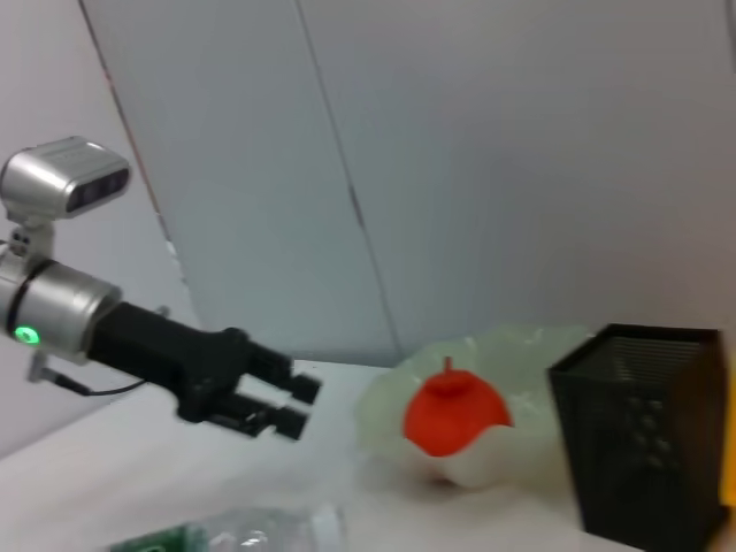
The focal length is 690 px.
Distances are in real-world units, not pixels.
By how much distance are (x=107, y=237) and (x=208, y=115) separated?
246 mm

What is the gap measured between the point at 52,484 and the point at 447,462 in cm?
49.7

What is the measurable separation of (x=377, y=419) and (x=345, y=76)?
1.129ft

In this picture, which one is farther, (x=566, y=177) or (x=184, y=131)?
(x=184, y=131)

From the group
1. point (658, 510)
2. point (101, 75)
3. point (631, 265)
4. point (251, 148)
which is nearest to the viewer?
point (658, 510)

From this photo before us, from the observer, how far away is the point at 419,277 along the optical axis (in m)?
0.743

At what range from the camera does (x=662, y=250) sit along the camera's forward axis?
1.823ft

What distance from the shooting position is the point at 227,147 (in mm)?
873

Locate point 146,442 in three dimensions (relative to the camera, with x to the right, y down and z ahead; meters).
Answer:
(-0.261, 0.187, 0.801)

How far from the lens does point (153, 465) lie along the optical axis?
73.2cm

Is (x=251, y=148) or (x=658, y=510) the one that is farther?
(x=251, y=148)

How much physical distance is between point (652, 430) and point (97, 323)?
351mm

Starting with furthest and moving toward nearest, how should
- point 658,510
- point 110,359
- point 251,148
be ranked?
point 251,148 → point 110,359 → point 658,510

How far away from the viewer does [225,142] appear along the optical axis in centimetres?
87.0

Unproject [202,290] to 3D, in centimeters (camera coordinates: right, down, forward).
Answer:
(-25.8, 1.8, 104.1)

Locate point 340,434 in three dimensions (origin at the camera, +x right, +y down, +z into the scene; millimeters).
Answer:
(-33, 150, 670)

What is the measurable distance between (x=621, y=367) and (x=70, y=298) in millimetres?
362

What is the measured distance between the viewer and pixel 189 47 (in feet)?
2.783

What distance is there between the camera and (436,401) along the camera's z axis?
53.2 cm

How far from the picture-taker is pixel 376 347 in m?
0.831

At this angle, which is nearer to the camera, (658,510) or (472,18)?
(658,510)

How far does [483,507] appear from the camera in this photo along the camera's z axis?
0.488 m

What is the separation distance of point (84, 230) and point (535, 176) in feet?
2.104
